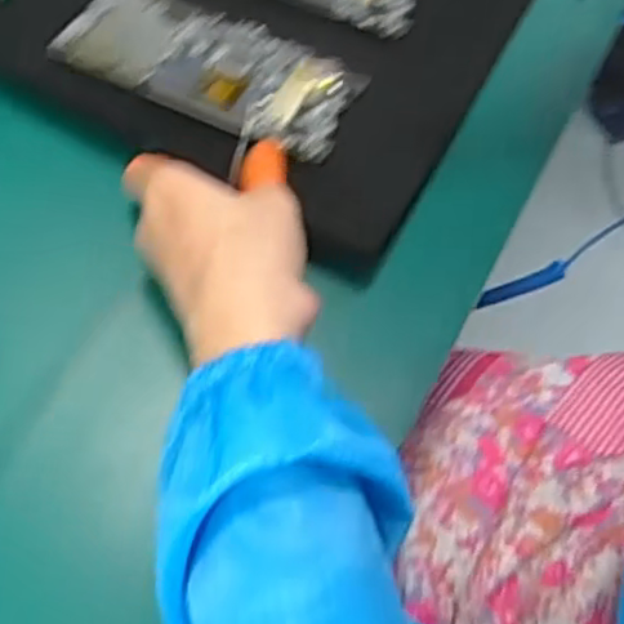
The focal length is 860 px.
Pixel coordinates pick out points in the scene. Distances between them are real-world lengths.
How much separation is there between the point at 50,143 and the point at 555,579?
35.9 cm

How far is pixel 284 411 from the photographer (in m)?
0.302

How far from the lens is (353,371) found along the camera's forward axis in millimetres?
416

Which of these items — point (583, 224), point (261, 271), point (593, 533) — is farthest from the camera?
point (583, 224)

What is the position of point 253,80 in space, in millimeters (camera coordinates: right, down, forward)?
(-31, -123, 446)

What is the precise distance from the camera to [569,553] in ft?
1.368

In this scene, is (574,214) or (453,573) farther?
(574,214)

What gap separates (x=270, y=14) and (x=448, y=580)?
0.325m

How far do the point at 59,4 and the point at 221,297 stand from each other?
0.218 meters

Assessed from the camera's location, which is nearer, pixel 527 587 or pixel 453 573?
pixel 527 587

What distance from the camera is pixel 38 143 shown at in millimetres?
495

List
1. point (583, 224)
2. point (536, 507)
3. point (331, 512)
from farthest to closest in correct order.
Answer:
point (583, 224), point (536, 507), point (331, 512)

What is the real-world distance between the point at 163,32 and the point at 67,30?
2.00 inches

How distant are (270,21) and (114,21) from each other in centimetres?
8.6

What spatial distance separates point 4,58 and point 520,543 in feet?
1.205

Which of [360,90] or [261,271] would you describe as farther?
[360,90]

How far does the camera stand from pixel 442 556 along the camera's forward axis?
480 mm

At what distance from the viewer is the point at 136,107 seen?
16.74 inches

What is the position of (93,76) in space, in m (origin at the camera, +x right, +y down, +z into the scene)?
(-0.112, -0.121, 0.428)

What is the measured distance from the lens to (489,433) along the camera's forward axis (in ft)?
1.665

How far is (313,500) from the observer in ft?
1.017

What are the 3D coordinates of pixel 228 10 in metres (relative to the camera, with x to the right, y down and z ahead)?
(-0.047, -0.169, 0.470)

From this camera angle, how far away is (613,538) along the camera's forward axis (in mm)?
405
